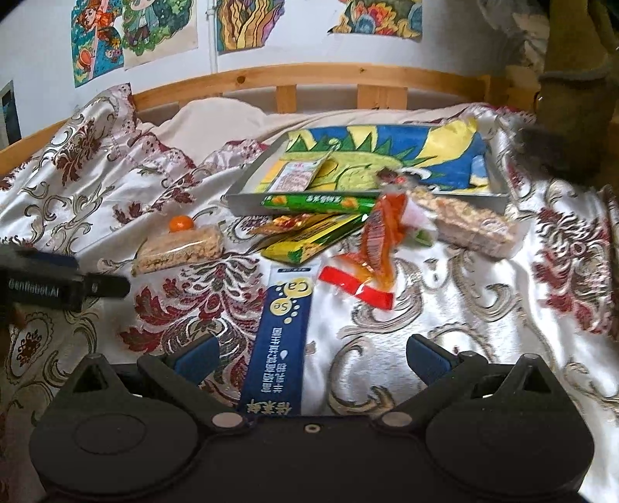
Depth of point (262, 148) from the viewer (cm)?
52.6 centimeters.
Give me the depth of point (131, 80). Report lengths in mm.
596 millimeters.
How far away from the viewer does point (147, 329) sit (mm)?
217 millimeters.
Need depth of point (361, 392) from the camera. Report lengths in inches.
6.5 inches.
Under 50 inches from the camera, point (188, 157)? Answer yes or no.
Yes.
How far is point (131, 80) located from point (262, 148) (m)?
0.551 meters.
